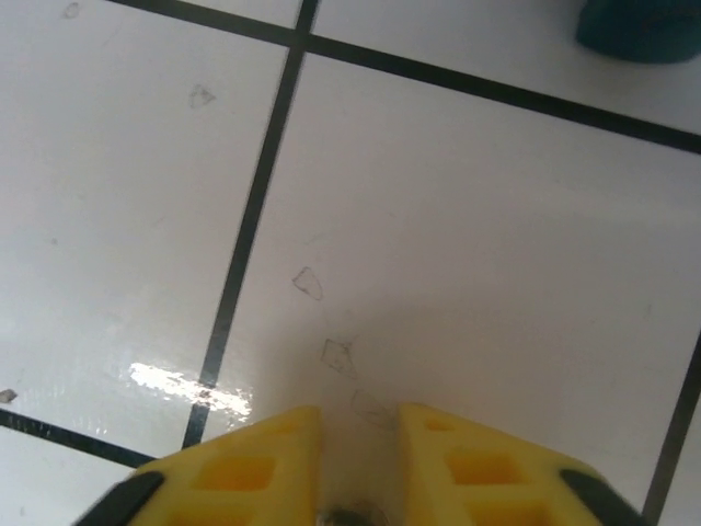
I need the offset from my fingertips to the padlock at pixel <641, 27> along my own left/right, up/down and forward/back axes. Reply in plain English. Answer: 52 mm to the right, 77 mm up and 23 mm forward, relative to the hand.
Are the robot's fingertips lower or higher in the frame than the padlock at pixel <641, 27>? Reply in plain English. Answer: In the frame, the robot's fingertips appear lower than the padlock at pixel <641, 27>.
